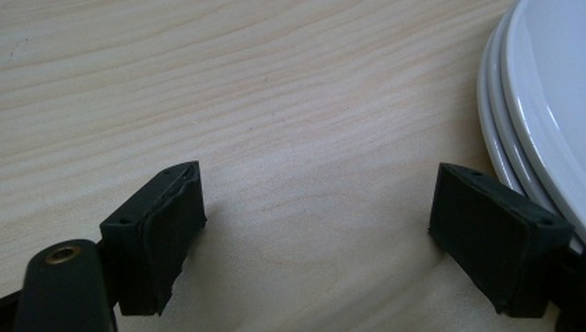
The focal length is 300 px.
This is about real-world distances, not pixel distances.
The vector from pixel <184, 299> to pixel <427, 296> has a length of 7.5 cm.
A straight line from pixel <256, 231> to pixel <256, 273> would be 1.4 cm long.
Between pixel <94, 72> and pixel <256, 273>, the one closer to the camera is pixel <256, 273>.
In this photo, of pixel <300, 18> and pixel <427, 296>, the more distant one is pixel <300, 18>.
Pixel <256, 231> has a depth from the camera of 10.2 cm.
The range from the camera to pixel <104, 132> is 12.2 cm.
